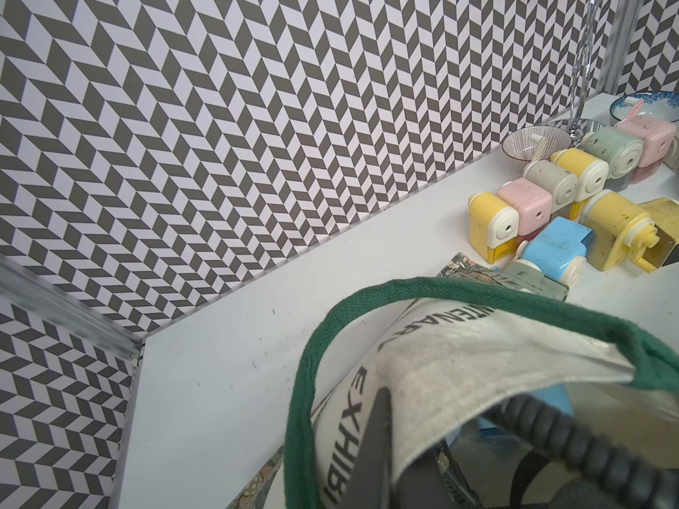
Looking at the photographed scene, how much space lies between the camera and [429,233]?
1.931 ft

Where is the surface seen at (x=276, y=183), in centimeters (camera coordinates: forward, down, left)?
(55.6, -12.3, 11.4)

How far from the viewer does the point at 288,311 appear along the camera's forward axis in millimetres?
540

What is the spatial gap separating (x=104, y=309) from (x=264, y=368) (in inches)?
13.42

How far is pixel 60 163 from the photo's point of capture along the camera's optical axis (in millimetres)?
441

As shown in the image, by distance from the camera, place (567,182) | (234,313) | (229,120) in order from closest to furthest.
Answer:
(567,182), (229,120), (234,313)

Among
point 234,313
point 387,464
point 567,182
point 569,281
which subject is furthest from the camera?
point 234,313

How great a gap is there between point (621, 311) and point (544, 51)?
0.557 m

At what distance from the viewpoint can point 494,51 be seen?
1.825 ft

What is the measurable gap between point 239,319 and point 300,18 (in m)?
0.472

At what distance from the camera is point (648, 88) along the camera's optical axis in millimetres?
617

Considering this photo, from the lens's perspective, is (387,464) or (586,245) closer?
(387,464)

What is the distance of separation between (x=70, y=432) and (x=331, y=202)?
1.827 feet

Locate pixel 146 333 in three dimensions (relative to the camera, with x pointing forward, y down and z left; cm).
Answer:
(62.5, 15.4, 39.3)

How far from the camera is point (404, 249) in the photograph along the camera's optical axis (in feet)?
1.904

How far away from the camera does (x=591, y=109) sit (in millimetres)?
665

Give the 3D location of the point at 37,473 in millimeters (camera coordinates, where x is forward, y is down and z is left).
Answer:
(428, 282, 412)

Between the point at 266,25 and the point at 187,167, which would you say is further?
the point at 187,167

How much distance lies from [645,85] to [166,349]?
1.181 m

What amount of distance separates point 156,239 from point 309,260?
0.278 m

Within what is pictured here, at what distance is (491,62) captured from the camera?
56.8 cm

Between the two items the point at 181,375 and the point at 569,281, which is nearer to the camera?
the point at 569,281

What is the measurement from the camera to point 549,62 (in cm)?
61.4
